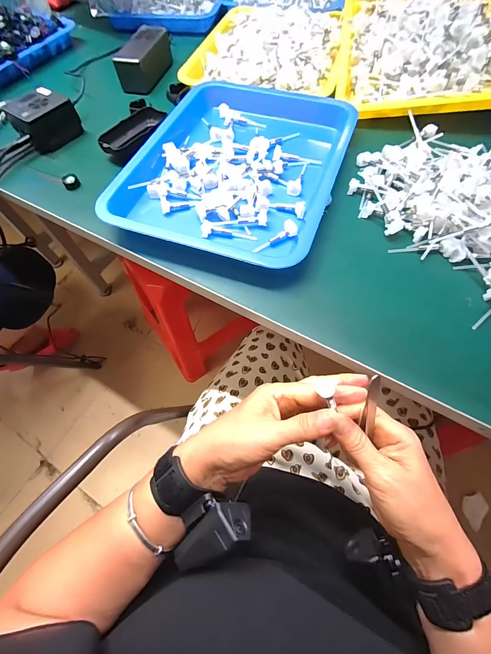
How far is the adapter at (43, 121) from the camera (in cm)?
44.1
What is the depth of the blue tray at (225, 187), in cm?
40.2
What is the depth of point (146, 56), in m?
0.494
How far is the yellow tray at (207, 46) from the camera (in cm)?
52.1
